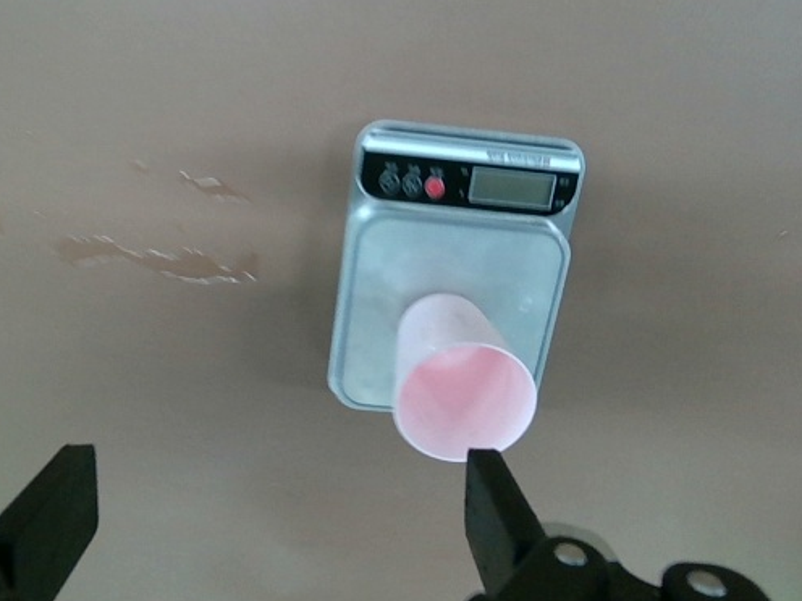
move needed by the fingertips to reach the scale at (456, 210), gripper frame
Measure in centimeters. Reply in plain English.
I'd say 9 cm right, 5 cm up and 24 cm forward.
